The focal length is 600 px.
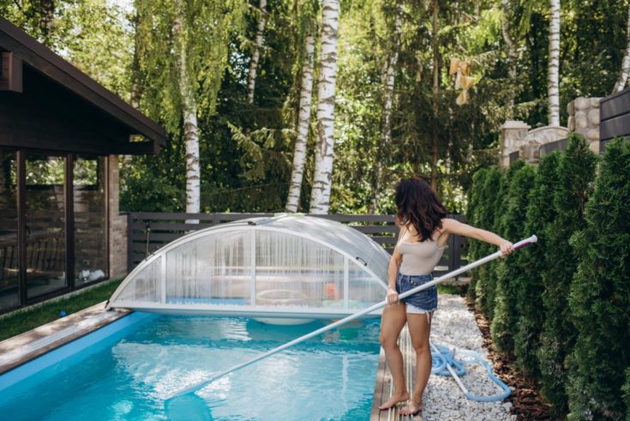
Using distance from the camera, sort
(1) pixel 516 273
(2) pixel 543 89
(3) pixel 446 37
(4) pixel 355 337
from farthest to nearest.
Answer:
1. (2) pixel 543 89
2. (3) pixel 446 37
3. (4) pixel 355 337
4. (1) pixel 516 273

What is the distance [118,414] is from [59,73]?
4.01 metres

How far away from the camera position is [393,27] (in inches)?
497

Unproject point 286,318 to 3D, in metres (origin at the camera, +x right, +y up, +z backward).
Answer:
(-0.33, -1.25, -6.93)

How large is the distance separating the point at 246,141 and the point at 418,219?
919 centimetres

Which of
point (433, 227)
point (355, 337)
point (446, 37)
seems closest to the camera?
point (433, 227)

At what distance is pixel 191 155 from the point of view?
34.9 ft

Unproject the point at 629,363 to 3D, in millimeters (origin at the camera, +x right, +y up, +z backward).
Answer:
(1557, -759, -2951)

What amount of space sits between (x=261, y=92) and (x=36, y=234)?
835 cm

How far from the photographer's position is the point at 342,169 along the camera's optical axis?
13217 millimetres

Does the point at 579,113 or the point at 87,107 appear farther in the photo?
the point at 87,107

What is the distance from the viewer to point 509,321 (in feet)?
16.8

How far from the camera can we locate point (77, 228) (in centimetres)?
872

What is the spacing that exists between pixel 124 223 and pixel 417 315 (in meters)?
7.66

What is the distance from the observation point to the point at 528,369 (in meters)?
4.52

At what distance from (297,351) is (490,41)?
34.0ft

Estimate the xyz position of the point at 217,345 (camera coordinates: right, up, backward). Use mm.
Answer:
(-1042, -1445, -6379)

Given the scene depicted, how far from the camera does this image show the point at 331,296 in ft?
21.7

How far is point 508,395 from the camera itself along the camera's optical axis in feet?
14.4

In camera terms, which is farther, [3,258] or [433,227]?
[3,258]

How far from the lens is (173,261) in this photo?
6.82 m

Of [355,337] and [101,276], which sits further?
[101,276]

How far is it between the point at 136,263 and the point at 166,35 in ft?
13.2
